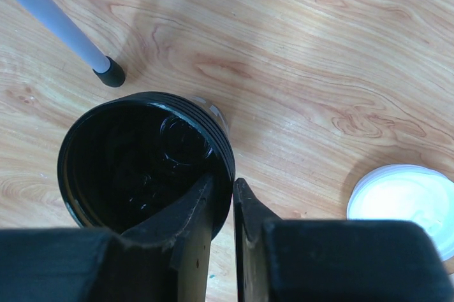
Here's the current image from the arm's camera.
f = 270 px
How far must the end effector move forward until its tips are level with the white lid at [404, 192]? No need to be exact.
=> 0.04 m
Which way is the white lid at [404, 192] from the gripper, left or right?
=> right
